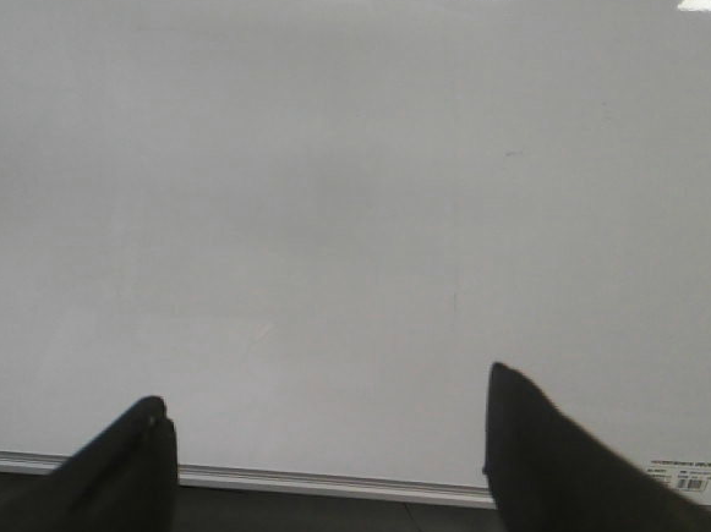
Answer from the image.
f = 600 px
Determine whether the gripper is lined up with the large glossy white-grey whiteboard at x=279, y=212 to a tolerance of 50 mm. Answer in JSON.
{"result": true}

